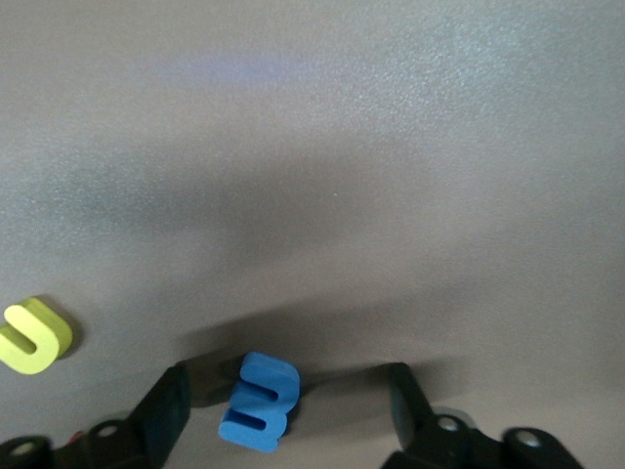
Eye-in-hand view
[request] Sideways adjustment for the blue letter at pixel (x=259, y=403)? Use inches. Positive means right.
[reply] -0.4
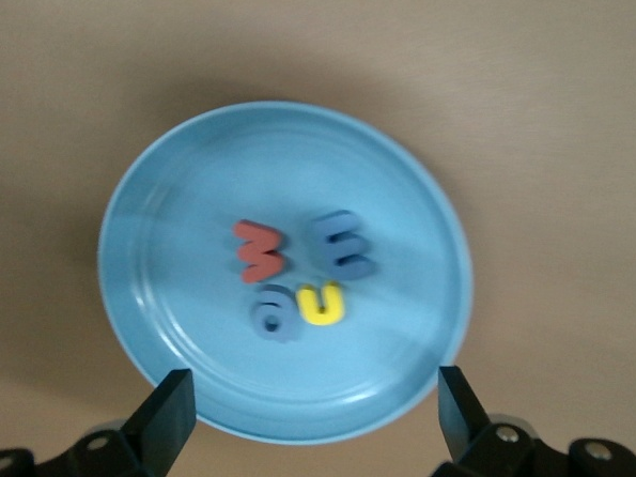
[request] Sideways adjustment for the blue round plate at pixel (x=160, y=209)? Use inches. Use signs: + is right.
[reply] -3.5
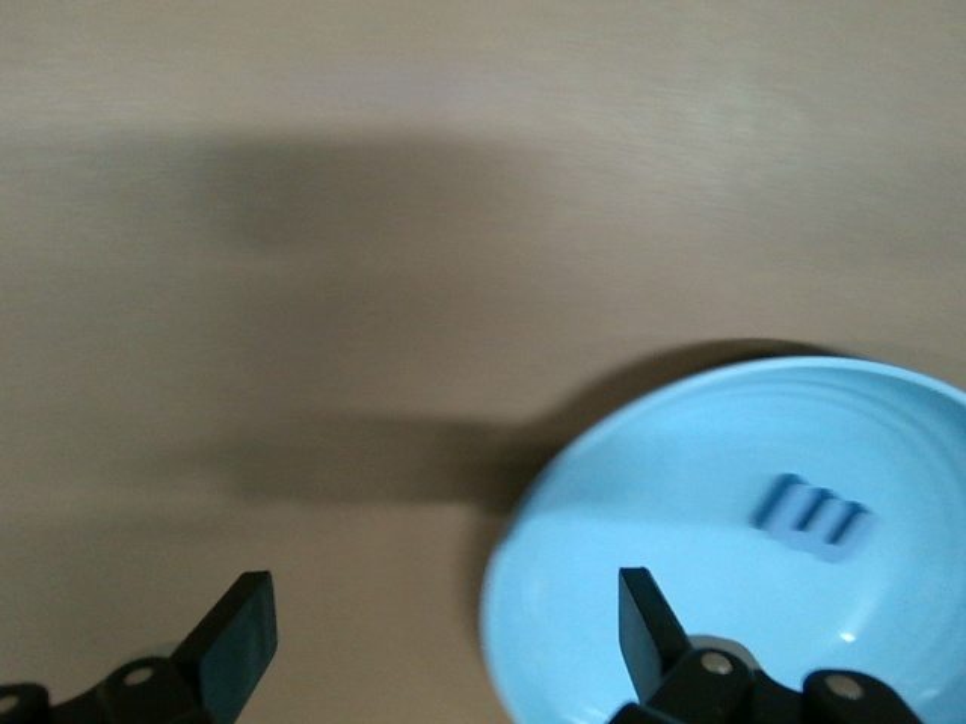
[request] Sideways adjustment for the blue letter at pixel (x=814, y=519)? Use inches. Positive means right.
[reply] 5.0
